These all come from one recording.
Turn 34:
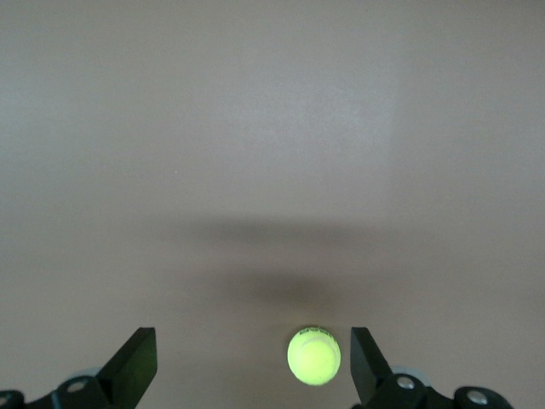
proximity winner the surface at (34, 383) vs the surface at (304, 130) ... the surface at (304, 130)
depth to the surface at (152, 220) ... 0.432 m
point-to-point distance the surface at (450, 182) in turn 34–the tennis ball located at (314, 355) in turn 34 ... 0.267 m
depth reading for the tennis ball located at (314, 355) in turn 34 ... 0.390 m
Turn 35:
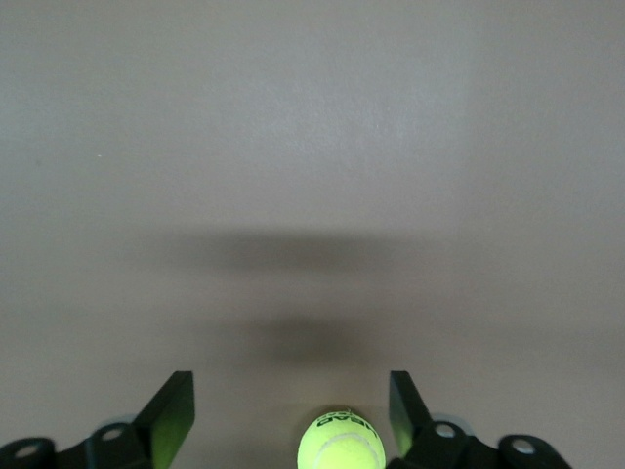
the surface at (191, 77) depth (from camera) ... 0.262 m
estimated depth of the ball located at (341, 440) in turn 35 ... 0.272 m
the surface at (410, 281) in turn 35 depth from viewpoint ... 0.288 m
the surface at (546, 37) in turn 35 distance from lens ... 0.256 m
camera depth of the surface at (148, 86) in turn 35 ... 0.263 m
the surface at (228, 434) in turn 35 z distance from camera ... 0.312 m
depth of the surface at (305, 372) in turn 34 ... 0.392 m
